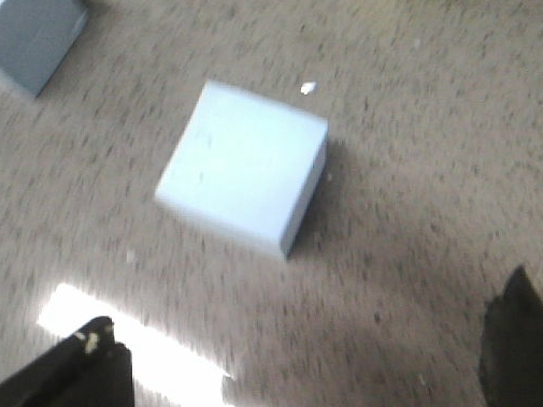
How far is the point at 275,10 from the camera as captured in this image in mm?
313

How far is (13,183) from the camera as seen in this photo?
296mm

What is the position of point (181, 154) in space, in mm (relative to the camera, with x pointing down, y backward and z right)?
(-21, -231, -39)

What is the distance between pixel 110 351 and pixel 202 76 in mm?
224

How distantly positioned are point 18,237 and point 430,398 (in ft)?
0.746

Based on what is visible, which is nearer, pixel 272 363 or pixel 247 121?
pixel 247 121

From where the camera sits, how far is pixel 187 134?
233 millimetres

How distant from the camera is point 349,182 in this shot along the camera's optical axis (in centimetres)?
28.6

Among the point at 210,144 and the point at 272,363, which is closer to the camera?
the point at 210,144

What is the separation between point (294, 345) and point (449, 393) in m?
0.080

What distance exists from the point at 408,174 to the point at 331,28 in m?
0.097

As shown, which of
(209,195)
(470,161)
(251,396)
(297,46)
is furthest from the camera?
(297,46)

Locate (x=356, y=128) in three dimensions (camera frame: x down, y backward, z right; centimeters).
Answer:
(-4.2, -29.3, 4.7)

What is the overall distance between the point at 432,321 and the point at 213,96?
155 mm

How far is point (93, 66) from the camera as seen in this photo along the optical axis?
31.1cm

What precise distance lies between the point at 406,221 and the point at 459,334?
0.205ft

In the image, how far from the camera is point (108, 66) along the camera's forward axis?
1.018ft

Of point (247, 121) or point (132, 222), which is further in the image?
point (132, 222)

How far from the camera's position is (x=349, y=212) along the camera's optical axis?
282 mm

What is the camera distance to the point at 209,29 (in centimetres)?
31.2

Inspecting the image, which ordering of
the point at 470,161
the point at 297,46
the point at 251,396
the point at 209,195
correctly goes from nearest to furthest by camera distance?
the point at 209,195
the point at 251,396
the point at 470,161
the point at 297,46

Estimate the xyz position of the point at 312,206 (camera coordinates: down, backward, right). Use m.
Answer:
(0.002, -0.283, 0.022)

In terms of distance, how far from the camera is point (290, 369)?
0.868 feet
